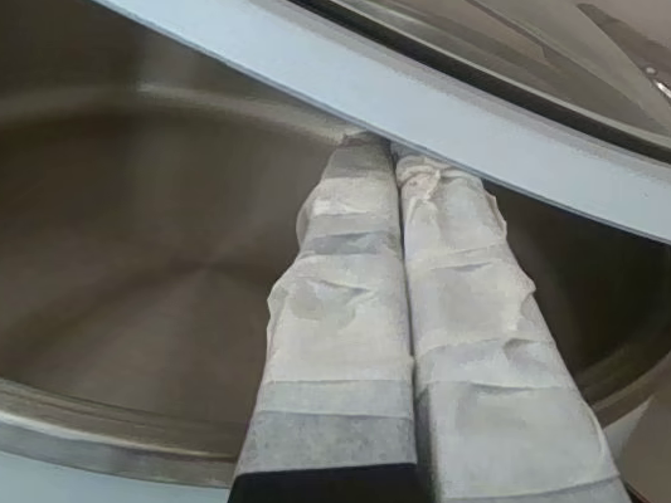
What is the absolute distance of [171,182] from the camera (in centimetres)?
39.0

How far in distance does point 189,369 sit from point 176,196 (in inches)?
4.18

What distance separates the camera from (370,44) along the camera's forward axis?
13.8 centimetres

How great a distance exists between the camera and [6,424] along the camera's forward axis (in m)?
0.14

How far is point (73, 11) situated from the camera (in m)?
0.38

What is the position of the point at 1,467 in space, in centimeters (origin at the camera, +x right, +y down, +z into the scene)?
(-6.2, 4.0, 15.2)

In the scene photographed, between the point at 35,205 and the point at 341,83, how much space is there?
10.55 inches

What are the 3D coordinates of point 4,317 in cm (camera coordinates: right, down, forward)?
(-12.8, 2.5, 31.4)

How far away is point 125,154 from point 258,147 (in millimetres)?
66

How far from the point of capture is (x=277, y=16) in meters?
0.13

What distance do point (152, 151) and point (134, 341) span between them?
4.56 inches

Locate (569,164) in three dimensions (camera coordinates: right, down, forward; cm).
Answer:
(4.2, -1.6, 14.4)

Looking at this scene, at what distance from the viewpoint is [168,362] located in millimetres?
310

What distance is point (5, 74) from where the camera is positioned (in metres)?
0.37

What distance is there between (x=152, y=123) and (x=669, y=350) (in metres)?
0.28

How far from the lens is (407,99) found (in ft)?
0.44

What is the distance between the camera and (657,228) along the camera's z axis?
0.15 metres
